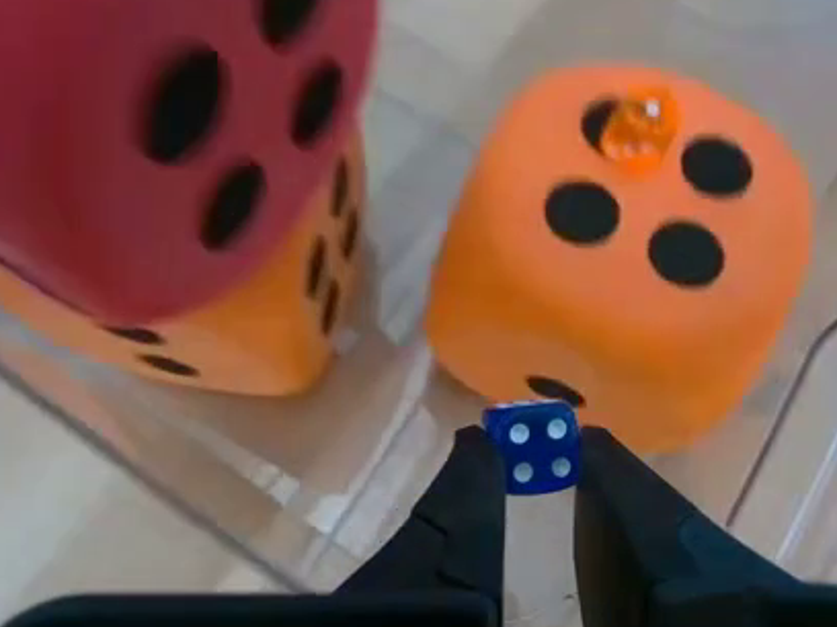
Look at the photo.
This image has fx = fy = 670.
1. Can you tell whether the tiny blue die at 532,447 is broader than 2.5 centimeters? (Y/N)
N
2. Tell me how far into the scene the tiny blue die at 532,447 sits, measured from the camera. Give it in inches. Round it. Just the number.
4
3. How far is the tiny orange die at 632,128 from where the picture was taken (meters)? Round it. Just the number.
0.19
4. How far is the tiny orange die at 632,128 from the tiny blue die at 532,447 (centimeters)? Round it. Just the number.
12
